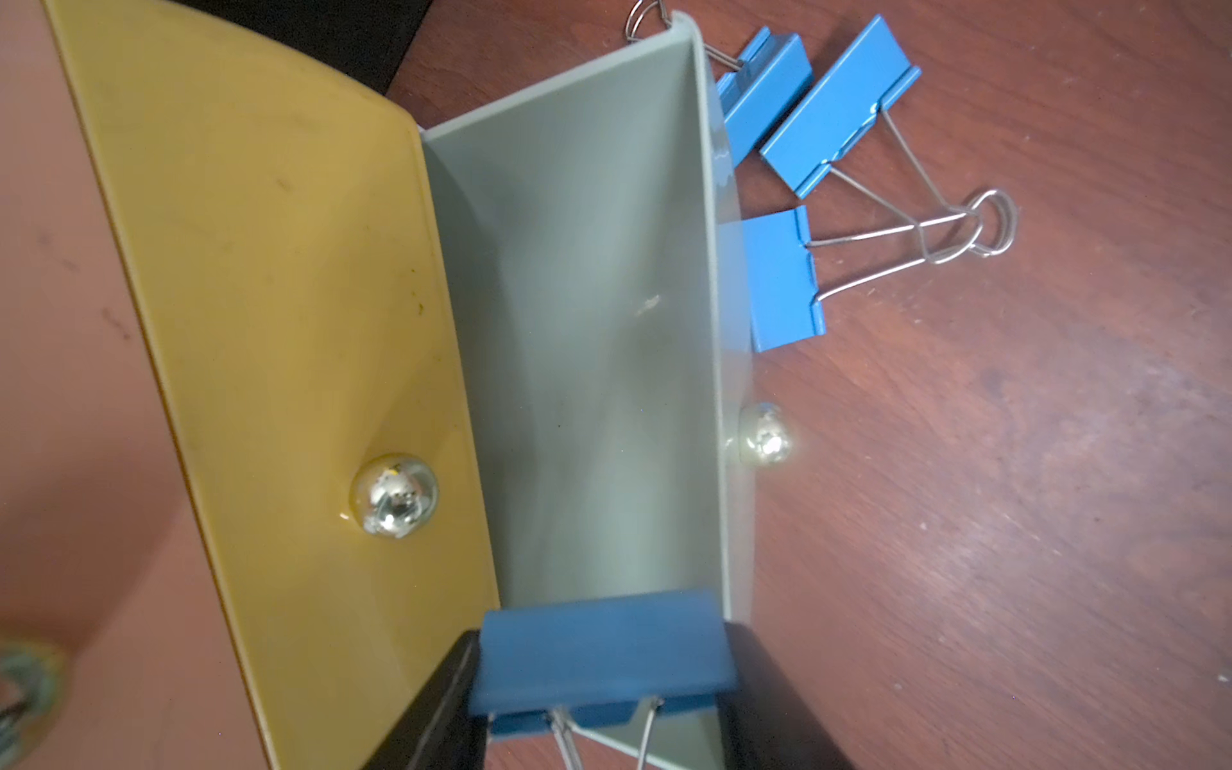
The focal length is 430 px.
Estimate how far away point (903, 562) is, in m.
0.197
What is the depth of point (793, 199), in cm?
18.5
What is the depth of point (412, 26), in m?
0.251
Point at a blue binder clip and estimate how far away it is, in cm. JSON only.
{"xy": [866, 81], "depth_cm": 15.9}
